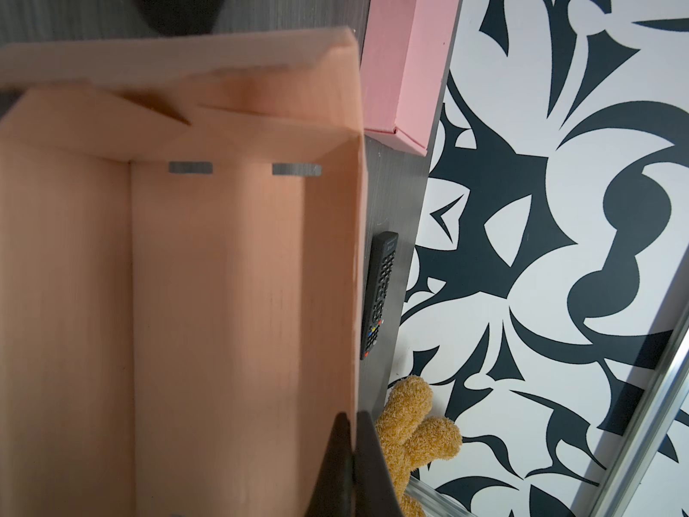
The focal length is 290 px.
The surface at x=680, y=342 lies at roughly 39 cm from the camera.
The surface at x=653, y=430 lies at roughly 42 cm from the camera.
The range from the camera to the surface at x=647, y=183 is 40 cm.
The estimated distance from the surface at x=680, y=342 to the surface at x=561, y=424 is 23 cm.
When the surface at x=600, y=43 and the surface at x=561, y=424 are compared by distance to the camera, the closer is the surface at x=600, y=43.
